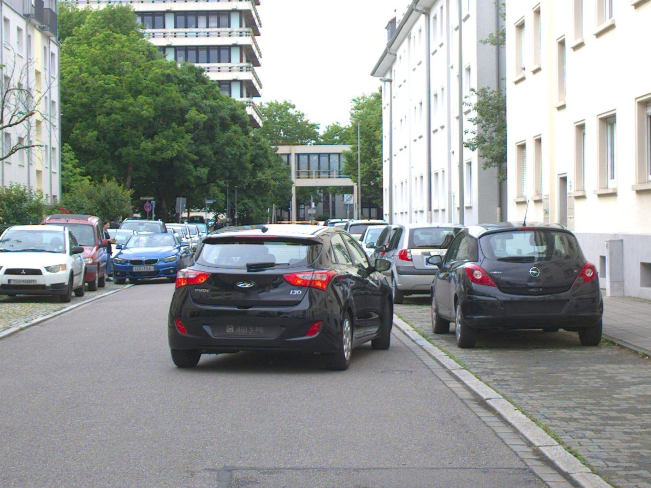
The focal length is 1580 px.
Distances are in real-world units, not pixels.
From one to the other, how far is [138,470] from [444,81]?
55283 millimetres

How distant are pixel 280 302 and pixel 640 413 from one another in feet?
13.3

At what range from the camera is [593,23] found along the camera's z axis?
32966mm

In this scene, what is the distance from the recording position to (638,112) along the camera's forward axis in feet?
89.5

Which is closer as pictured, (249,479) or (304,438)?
(249,479)

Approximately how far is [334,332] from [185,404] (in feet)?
8.36

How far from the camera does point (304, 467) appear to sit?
9.69 metres

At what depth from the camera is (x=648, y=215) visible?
1049 inches

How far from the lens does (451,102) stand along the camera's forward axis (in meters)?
63.1

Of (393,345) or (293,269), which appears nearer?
(293,269)

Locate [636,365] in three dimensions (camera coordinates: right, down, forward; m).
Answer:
(3.22, 1.25, 16.41)

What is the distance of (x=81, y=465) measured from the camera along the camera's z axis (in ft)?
31.8

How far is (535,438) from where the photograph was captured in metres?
10.9

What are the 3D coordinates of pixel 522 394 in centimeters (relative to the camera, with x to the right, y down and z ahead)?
(170, 129, 1370)

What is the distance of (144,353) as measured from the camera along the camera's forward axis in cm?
1784

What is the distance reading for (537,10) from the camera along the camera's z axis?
131ft

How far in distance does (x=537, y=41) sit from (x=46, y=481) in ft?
110

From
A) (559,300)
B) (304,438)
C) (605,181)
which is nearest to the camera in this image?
(304,438)

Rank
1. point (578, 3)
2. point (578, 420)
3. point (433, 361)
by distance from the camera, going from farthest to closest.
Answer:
1. point (578, 3)
2. point (433, 361)
3. point (578, 420)

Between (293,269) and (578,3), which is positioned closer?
(293,269)

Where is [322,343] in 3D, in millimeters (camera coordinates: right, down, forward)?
(-27, 945, 15088)

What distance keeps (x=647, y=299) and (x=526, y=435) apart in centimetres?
1540

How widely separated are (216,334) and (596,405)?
13.1ft
